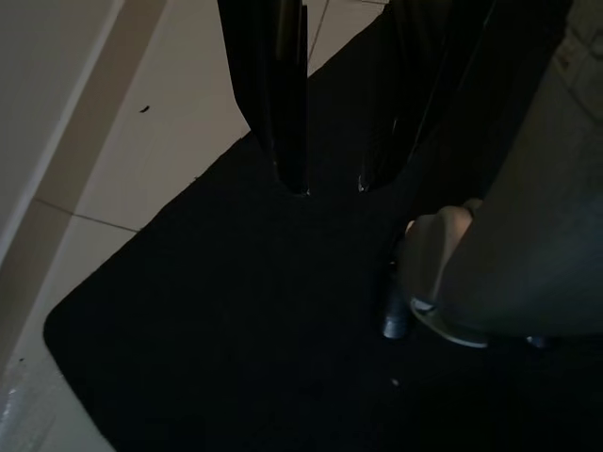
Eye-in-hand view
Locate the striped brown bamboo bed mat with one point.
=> Can't see any striped brown bamboo bed mat.
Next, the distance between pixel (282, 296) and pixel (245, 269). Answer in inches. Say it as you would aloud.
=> Three inches.
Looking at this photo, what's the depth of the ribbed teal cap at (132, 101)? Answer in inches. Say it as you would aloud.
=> Not in the image.
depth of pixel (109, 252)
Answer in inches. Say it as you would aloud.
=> Twenty-four inches.
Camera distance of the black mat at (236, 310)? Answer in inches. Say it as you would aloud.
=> Twenty-three inches.
